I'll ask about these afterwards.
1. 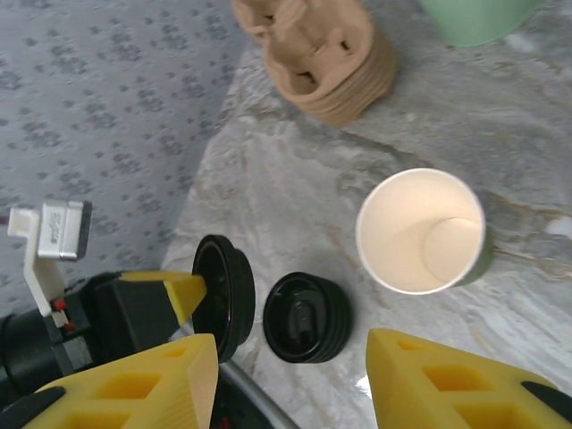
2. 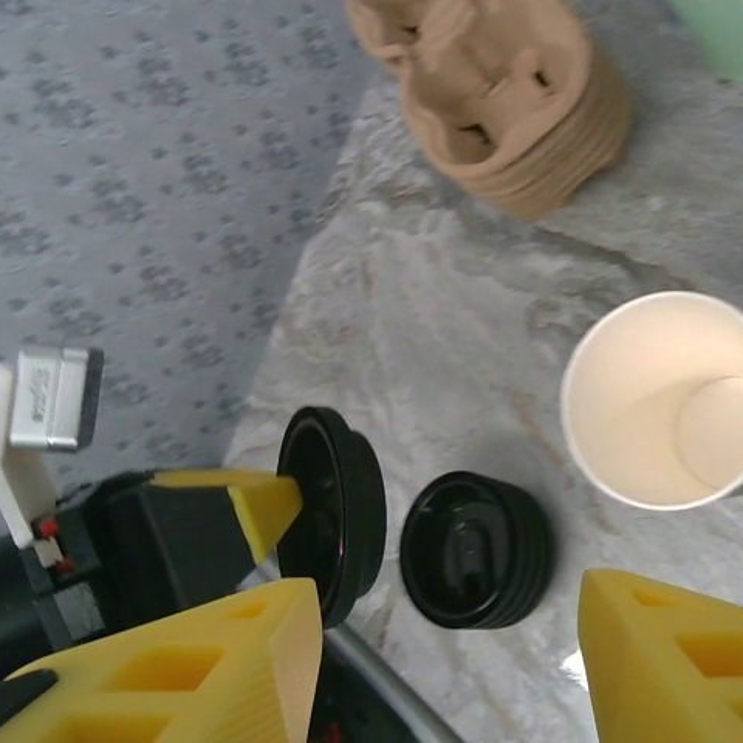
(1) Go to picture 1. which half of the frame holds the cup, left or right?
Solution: right
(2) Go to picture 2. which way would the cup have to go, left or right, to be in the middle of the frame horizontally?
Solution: left
